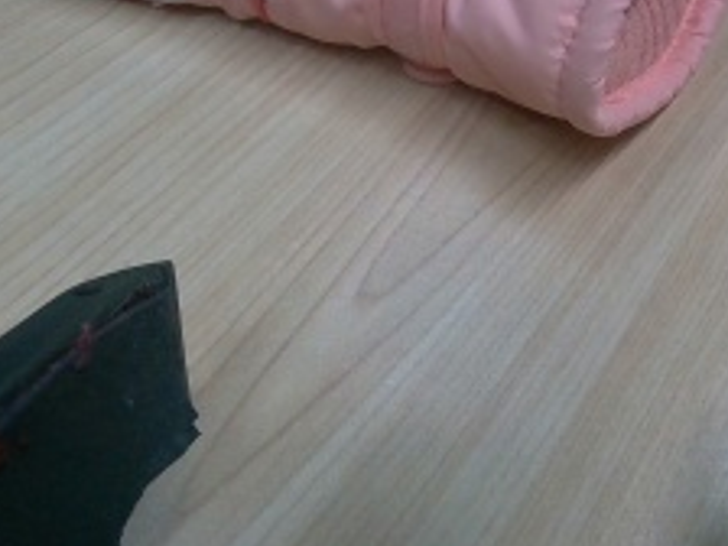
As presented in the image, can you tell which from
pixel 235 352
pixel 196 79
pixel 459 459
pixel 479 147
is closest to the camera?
pixel 459 459

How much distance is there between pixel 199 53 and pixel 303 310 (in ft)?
0.310

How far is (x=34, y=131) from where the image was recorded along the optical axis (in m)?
0.189

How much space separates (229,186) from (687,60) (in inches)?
4.43

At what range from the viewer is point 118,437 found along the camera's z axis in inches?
3.13

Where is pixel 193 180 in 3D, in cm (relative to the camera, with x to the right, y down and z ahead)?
(-3.9, -2.1, 16.9)

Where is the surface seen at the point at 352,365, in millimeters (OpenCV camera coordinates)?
(-2, 17, 133)

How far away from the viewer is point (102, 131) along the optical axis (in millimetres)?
185

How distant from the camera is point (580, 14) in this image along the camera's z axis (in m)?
0.133

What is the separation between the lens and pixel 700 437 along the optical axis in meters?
0.113

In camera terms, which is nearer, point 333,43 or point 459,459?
point 459,459

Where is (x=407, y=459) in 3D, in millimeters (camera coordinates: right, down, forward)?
(8, 32, 120)

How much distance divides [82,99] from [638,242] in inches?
5.71

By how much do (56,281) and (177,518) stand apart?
6.2 cm

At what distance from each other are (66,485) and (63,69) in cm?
16.0

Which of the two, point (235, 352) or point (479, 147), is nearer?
point (235, 352)

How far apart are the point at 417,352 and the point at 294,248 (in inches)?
1.47

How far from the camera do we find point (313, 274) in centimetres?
14.7

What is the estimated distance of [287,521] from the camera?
0.118 metres

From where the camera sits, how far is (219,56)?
197 mm

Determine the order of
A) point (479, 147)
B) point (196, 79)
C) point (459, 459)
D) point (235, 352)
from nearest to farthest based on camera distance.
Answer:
point (459, 459)
point (235, 352)
point (479, 147)
point (196, 79)

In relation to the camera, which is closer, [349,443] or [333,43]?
[349,443]

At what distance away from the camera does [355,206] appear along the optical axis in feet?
0.515
